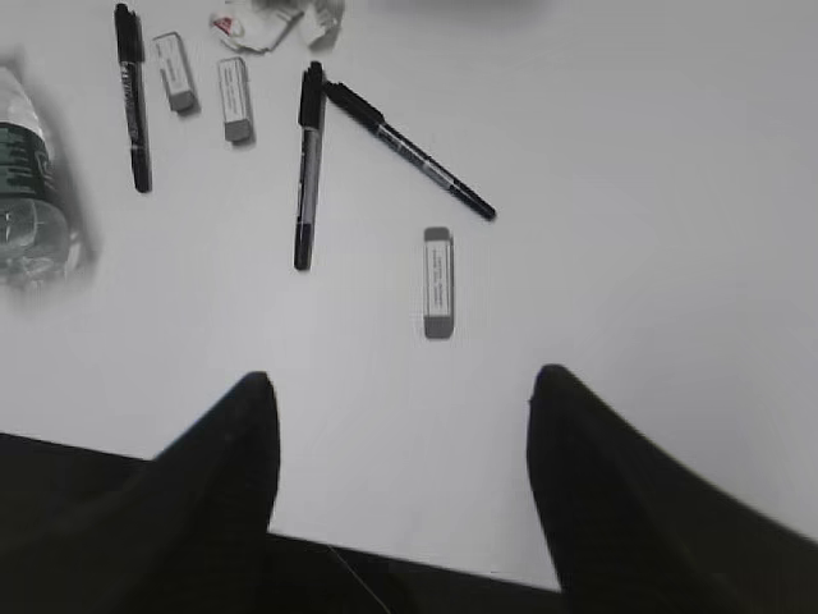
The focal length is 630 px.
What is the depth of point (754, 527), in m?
0.070
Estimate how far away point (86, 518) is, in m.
0.072
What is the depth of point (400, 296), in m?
0.377
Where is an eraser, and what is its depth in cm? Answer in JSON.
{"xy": [439, 282], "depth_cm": 36.7}
